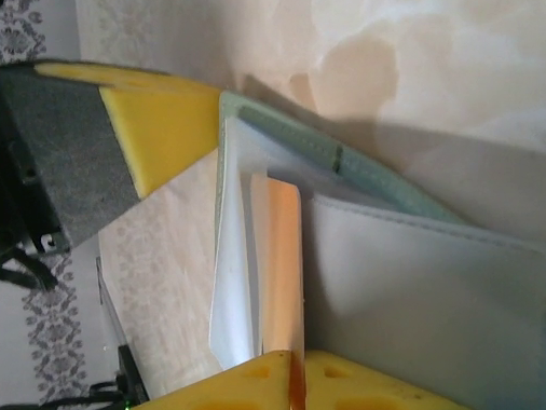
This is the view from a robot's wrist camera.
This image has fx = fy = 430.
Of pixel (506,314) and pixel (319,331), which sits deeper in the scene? pixel (319,331)
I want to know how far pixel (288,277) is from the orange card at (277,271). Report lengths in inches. about 0.3 inches
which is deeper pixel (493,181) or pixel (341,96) pixel (341,96)
